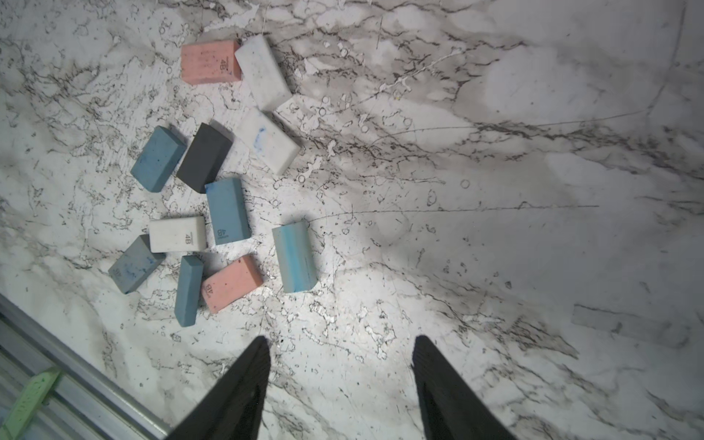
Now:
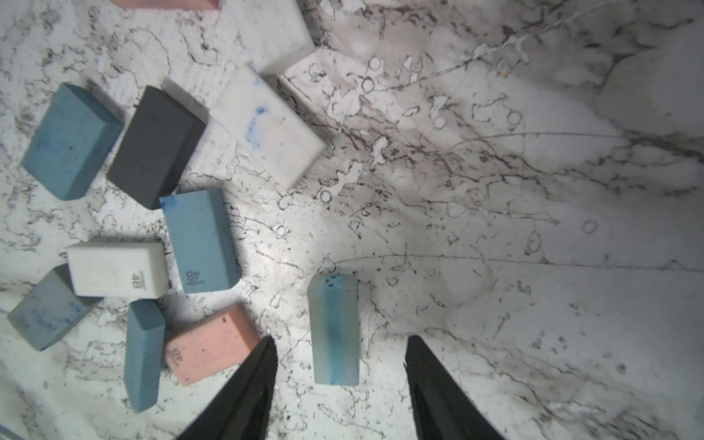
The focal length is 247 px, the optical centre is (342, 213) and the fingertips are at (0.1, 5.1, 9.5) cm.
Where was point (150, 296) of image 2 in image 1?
[195, 249]
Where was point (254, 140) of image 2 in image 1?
[258, 146]
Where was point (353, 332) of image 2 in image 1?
[302, 253]
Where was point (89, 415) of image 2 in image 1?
[147, 349]
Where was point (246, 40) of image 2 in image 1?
[254, 95]
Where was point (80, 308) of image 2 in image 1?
[152, 261]
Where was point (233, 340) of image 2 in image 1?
[244, 275]
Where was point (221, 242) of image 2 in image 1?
[239, 210]
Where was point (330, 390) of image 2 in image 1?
[309, 314]
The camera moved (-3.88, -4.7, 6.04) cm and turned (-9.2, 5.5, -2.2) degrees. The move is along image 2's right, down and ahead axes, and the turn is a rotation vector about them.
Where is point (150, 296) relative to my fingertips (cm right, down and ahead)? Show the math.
Match in image 1: (195, 249)
Lens distortion: small
Corrected for the turn = (195, 249) rotated by (9.2, -5.5, 2.2) degrees = (162, 204)
Disparity in y = 204 - 296 = -92 px
Pixels from centre = 204 - 213 = -9 px
Depth = (focal length · move down - pixels from centre · move ahead) / disparity = (247 · (-4.7) - (-9) · 6.04) / (-92) = (-1160.9 - (-54.36)) / (-92) = -1106.54 / (-92) = 12.0 cm
Right of the camera ≈ -9.3 cm
Down from the camera ≈ 3.8 cm
Offset = (right, down, depth) - fingertips = (-9.3, 3.8, 12.0) - (0.1, 5.1, 9.5) = (-9.4, -1.3, 2.5) cm
Is that point where the fingertips would close? no
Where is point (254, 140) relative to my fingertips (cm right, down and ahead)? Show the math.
Match in image 1: (258, 146)
Lens distortion: small, but non-square pixels can throw off triangulation
Depth by eye ≈ 10.2 cm
Right of the camera ≈ -3.6 cm
Down from the camera ≈ -2.8 cm
Offset = (right, down, depth) - fingertips = (-3.6, -2.8, 10.2) - (0.1, 5.1, 9.5) = (-3.7, -7.9, 0.7) cm
Is that point where the fingertips would close? no
